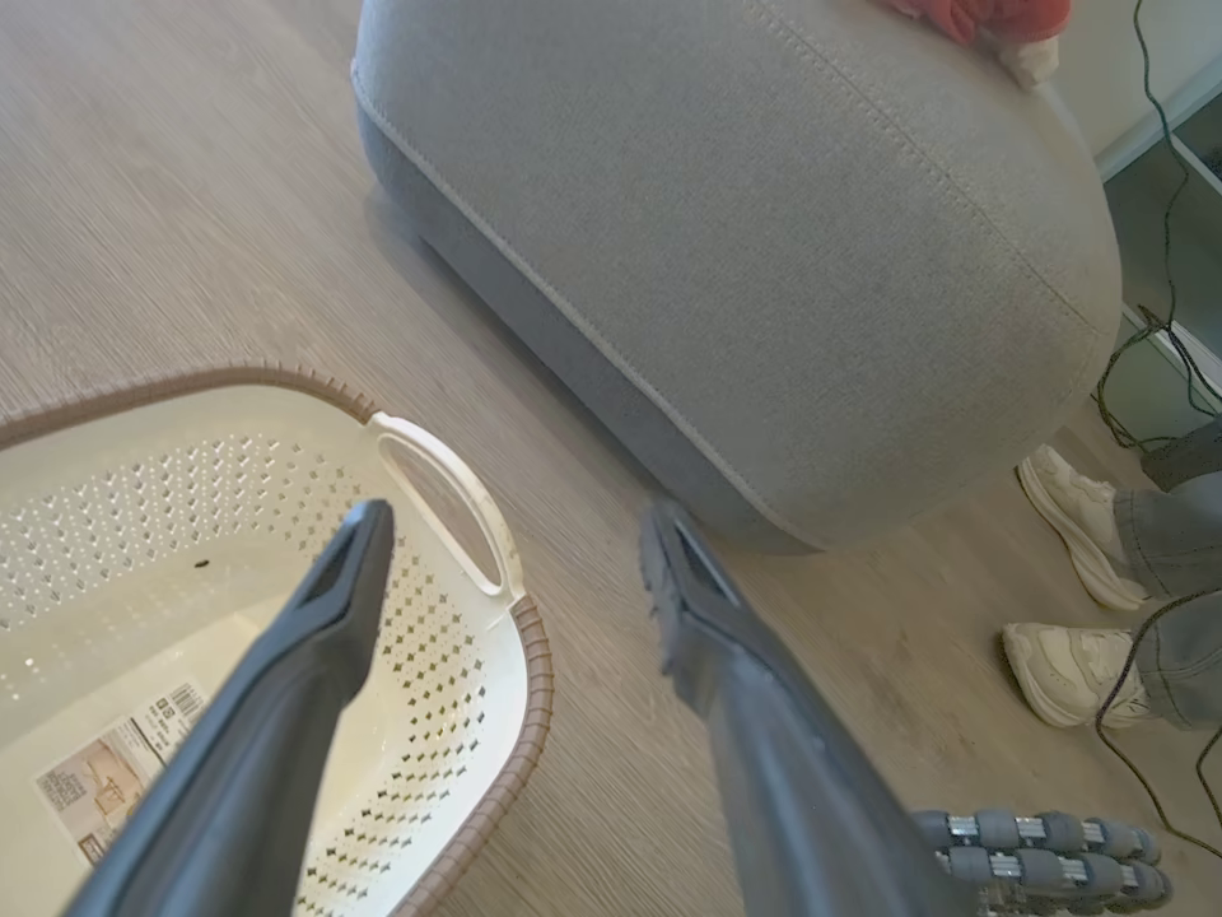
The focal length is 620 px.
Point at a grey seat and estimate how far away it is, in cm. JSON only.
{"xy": [769, 255], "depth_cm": 38.0}
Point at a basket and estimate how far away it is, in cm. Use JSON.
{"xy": [107, 536], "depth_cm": 30.8}
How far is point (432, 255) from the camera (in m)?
0.613
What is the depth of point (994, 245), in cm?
33.0
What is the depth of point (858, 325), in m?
0.370
